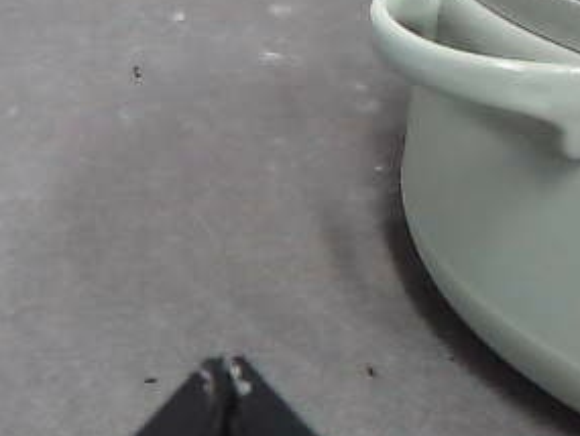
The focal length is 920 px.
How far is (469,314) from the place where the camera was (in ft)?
0.974

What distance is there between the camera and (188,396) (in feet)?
0.377

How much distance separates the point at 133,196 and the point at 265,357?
116 millimetres

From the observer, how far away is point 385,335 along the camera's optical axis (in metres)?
0.325

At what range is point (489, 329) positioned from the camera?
0.289m

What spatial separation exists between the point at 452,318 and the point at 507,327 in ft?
0.179

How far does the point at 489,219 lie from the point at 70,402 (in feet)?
0.467

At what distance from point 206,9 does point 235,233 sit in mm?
257

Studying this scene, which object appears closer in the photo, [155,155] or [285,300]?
[285,300]

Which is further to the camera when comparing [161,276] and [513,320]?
[161,276]

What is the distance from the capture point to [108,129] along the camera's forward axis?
1.471ft

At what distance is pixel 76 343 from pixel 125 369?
2.3 cm

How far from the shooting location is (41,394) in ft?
0.969

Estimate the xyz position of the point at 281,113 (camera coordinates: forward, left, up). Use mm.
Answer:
(465, 4, 53)

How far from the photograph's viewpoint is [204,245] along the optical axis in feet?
1.205

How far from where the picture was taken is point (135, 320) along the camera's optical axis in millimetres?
327

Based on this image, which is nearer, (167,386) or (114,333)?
(167,386)

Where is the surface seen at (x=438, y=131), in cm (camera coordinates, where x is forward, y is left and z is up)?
(28.9, -4.6, 2.7)

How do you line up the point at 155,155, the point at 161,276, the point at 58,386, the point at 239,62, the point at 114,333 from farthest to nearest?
the point at 239,62, the point at 155,155, the point at 161,276, the point at 114,333, the point at 58,386

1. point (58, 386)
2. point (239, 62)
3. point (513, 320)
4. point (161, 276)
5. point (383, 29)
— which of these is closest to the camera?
point (383, 29)

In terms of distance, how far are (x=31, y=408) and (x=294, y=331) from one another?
0.305 feet

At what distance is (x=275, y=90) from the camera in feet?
1.594

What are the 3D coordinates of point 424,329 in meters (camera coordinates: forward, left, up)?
(0.327, -0.047, -0.039)
